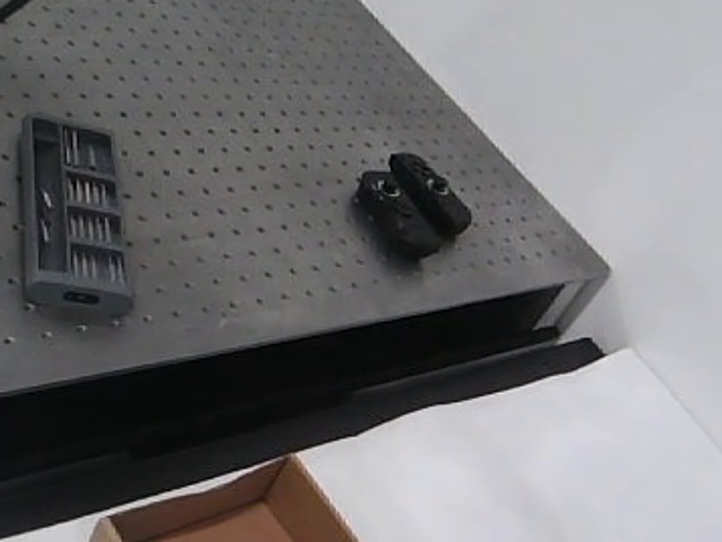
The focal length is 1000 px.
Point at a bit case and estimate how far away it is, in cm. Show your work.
Pixel: (69, 211)
Endpoints: (22, 220), (121, 216)
Size in the image = √((121 − 22)² + (220 − 216)²) = 99 px
True size ≈ 6.6 cm
Depth = focal length × true size ÷ size in the image = 1000 × 6.6 ÷ 99 = 66.7 cm
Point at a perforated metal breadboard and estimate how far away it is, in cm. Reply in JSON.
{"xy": [217, 185], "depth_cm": 79.7}
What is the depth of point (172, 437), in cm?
70.3
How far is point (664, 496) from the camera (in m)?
0.87
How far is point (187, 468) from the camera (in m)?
0.68
